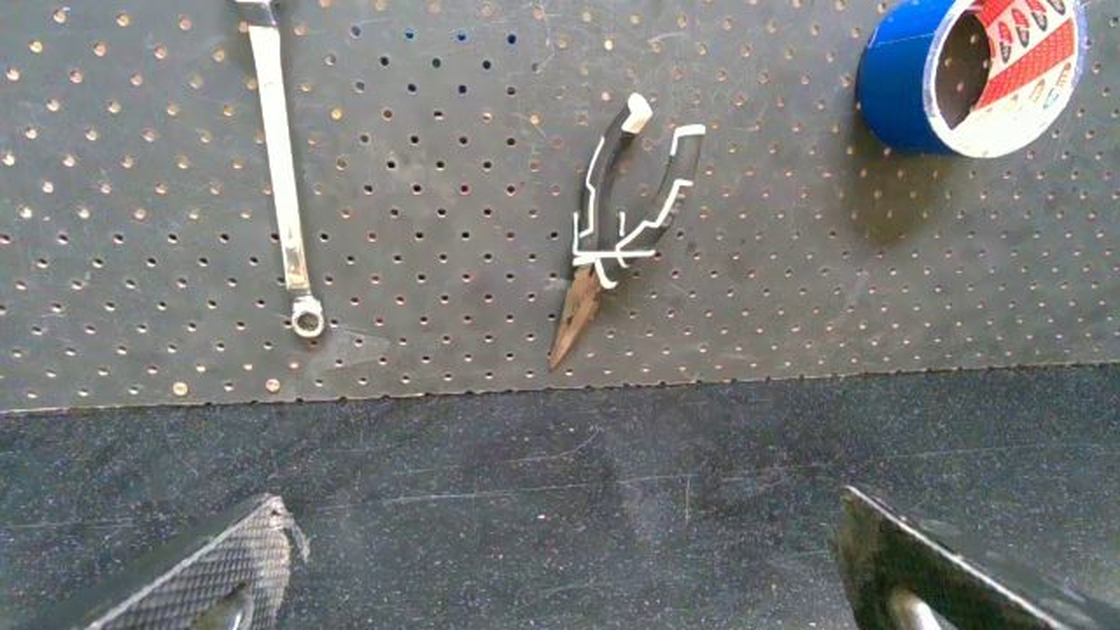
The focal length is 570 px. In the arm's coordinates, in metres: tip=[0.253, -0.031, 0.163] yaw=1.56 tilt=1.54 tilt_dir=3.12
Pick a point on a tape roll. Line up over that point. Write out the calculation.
Tape roll: at (970, 67)
Going straight down, the gripper lands: below the picture
Error right in the picture ≈ 0.220 m
Error up in the picture ≈ 0.296 m
Picture right, in the arm's axes = (cos(yaw), sin(yaw)) = (cos(1.56), sin(1.56)) = (0.011, 1.000)
Picture up, in the arm's axes = (-sin(yaw), cos(yaw)) = (-1.000, 0.011)
Move = error right * picture right + error up * picture up = 0.220 * (0.011, 1.000) + 0.296 * (-1.000, 0.011) = (-0.294, 0.223) m
Goal = tip + move = (0.253, -0.031) + (-0.294, 0.223) = (-0.041, 0.192) m
Length of the move = sqrt((-0.294)^2 + 0.223^2) = 0.369 m
Lined up already (within 0.02 m)? 0.369 >= 0.02, so no
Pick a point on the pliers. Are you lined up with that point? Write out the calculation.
Pliers: at (616, 237)
Going straight down, the gripper lands: below the picture
Error right in the picture ≈ 0.029 m
Error up in the picture ≈ 0.253 m
Picture right, in the arm's axes = (cos(yaw), sin(yaw)) = (cos(1.56), sin(1.56)) = (0.011, 1.000)
Picture up, in the arm's axes = (-sin(yaw), cos(yaw)) = (-1.000, 0.011)
Move = error right * picture right + error up * picture up = 0.029 * (0.011, 1.000) + 0.253 * (-1.000, 0.011) = (-0.253, 0.032) m
Goal = tip + move = (0.253, -0.031) + (-0.253, 0.032) = (0.000, 0.001) m
Length of the move = sqrt((-0.253)^2 + 0.032^2) = 0.255 m
Lined up (within 0.02 m)? 0.255 >= 0.02, so no
